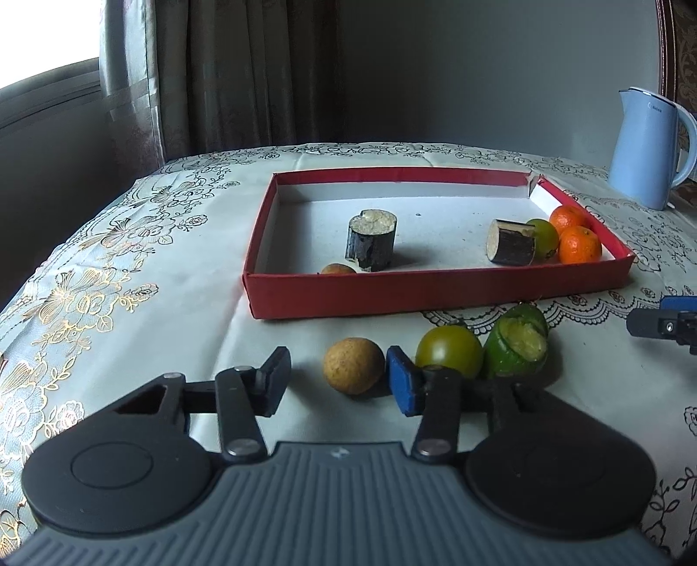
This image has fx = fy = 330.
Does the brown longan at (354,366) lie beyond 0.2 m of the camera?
no

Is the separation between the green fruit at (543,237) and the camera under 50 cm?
yes

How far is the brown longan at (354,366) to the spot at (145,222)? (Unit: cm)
31.4 cm

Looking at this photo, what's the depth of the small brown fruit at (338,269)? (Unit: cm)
19.3 cm

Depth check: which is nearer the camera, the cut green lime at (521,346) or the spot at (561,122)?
the cut green lime at (521,346)

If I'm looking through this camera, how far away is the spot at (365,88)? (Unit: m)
1.132 m

